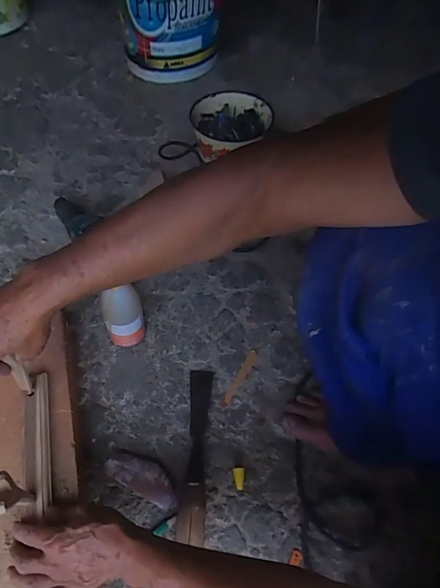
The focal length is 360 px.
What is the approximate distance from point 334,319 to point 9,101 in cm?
112.0

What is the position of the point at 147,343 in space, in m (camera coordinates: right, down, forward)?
(-0.136, 0.096, 0.629)

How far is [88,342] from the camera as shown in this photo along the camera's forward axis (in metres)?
0.614

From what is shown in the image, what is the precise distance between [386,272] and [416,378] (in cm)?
10.2

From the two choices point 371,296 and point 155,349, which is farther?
point 155,349

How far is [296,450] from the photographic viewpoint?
55.2 cm

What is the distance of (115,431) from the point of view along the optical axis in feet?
1.721

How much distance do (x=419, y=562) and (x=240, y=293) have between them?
1.614ft

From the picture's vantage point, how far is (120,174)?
0.889 meters

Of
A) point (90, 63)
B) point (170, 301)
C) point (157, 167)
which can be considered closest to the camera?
point (170, 301)

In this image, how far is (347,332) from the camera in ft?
1.022

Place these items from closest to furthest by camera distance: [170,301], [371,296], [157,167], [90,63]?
1. [371,296]
2. [170,301]
3. [157,167]
4. [90,63]

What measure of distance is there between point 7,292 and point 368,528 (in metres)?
0.570

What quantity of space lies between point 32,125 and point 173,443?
922 millimetres

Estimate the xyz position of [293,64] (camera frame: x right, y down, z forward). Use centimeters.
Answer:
(17.0, -57.7, 114.0)

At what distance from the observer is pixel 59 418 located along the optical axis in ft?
1.535

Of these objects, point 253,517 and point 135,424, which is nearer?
point 253,517

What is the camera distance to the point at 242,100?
3.138 feet

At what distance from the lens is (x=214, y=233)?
33.8cm

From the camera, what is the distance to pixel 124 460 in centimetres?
48.4

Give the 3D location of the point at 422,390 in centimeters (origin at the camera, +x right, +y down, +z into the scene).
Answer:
(16.6, 8.8, 32.5)

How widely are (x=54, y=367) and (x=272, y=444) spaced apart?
36.5 cm

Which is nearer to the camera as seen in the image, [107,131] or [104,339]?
[104,339]
